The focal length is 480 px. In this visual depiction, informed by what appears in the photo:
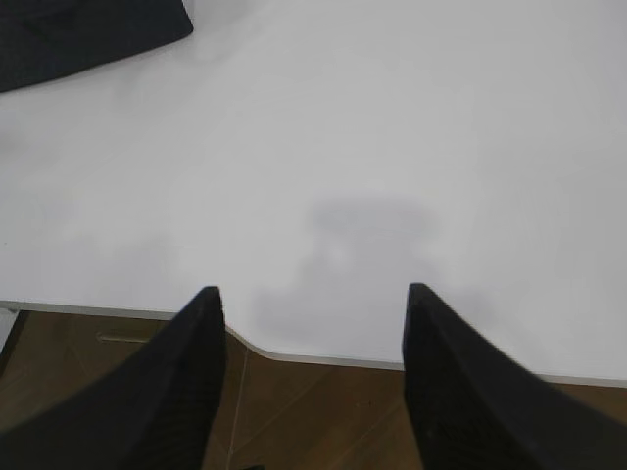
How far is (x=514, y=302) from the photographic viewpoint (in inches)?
14.18

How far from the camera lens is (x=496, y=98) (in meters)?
0.480

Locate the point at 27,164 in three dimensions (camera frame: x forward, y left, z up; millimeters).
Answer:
(437, 259, 48)

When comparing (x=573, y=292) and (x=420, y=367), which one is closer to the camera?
(x=420, y=367)

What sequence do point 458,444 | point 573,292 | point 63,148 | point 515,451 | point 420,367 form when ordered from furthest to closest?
point 63,148
point 573,292
point 420,367
point 458,444
point 515,451

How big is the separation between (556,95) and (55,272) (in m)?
0.483

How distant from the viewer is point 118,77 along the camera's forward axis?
501 millimetres

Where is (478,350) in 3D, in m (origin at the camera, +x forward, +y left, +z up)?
(0.087, -0.029, -0.024)

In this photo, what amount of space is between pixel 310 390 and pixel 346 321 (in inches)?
29.91

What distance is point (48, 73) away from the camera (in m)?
0.486

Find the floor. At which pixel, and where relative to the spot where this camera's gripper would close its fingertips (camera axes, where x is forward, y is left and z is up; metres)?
(323, 411), offset (0.905, -0.018, -0.389)

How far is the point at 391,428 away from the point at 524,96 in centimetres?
77.9

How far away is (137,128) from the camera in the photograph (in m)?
0.461

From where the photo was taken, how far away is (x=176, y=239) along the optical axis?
1.285 feet

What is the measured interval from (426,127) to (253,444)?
0.793 meters

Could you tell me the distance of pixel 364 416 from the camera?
3.364 ft

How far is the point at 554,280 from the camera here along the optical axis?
0.369 metres

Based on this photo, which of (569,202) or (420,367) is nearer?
(420,367)
